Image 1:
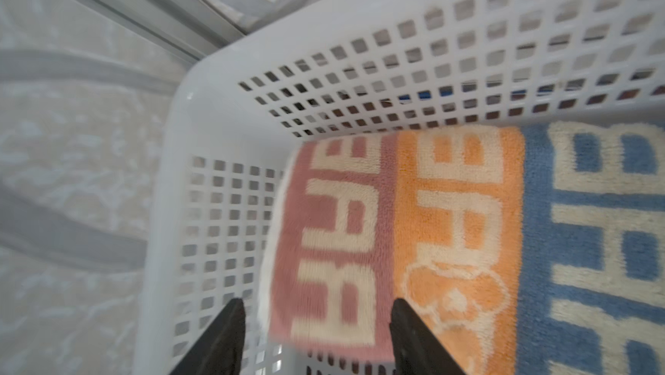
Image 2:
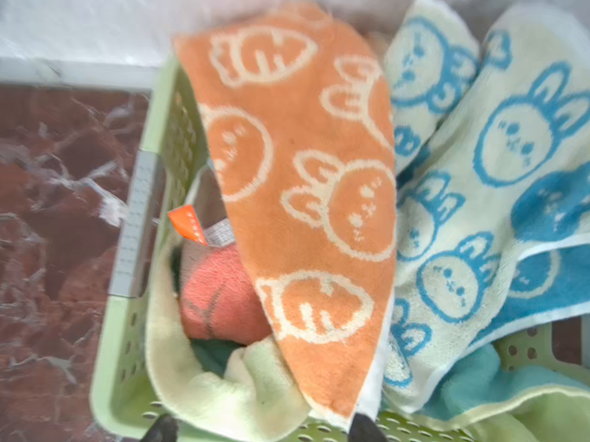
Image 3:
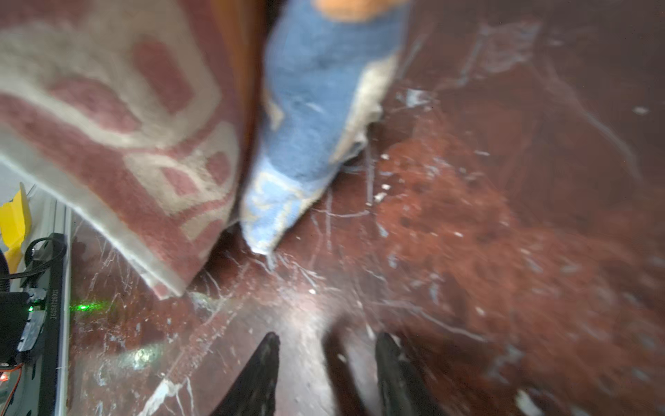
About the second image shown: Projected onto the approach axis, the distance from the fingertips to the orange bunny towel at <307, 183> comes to 10cm.
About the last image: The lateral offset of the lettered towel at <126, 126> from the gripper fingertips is 6cm to the left.
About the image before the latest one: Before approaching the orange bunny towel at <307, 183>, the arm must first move 3cm to the right and 4cm up.
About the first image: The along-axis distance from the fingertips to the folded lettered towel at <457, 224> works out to 5cm.
